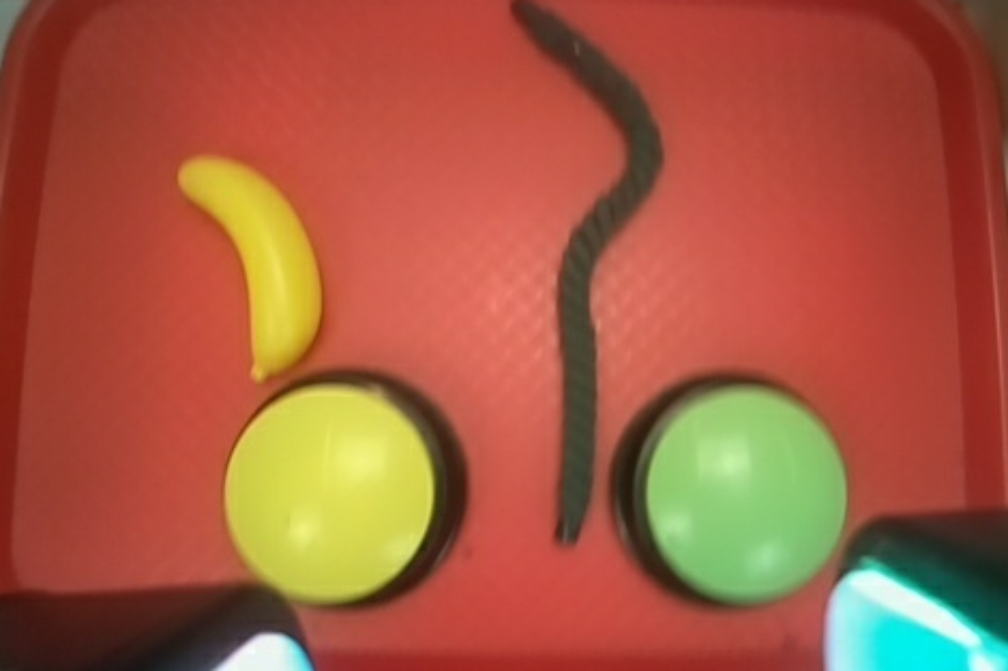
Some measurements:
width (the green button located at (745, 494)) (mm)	71
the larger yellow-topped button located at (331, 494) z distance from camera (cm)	23.2
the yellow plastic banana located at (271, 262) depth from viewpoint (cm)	25.4
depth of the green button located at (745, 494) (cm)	24.0
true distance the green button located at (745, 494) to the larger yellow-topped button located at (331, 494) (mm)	139
